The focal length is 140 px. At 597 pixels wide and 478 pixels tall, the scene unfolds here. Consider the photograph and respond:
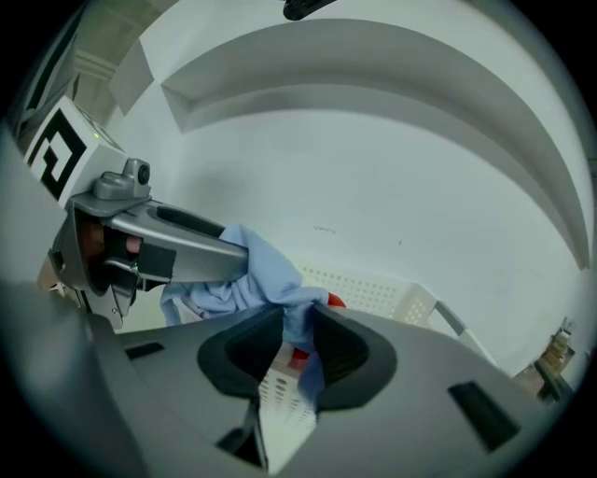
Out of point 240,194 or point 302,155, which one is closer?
point 302,155

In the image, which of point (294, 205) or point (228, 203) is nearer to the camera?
point (294, 205)

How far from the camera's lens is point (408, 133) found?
21.7 cm

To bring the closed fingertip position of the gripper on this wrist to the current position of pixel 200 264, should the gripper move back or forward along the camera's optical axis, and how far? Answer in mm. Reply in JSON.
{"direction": "back", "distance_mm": 32}

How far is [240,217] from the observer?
34.7 cm

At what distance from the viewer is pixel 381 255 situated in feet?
0.894

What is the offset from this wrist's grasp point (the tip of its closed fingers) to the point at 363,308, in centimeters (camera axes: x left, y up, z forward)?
(-14.8, -9.9, 16.2)

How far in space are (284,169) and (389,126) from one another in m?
0.257

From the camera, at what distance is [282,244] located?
0.328 metres

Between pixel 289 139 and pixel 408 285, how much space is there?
40.7 centimetres

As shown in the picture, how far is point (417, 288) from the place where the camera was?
0.220 meters

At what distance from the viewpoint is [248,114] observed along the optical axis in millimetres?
294

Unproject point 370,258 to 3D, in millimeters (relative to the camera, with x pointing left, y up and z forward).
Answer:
(-156, -43, 279)

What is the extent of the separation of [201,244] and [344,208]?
26.6 cm

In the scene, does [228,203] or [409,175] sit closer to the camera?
[409,175]

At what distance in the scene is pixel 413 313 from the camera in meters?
0.203

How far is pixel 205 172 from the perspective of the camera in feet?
1.165

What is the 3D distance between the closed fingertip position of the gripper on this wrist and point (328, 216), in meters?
0.222

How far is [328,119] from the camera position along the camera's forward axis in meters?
0.255

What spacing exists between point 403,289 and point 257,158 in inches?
17.37

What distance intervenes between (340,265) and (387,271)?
0.105 m

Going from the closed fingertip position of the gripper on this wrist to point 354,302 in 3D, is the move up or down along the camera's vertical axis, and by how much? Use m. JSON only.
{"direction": "down", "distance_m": 0.084}

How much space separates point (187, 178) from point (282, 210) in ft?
1.187

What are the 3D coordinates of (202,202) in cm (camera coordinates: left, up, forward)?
(28.9, 11.0, 37.4)

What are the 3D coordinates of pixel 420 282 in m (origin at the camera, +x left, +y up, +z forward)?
(-0.279, -0.101, 0.253)
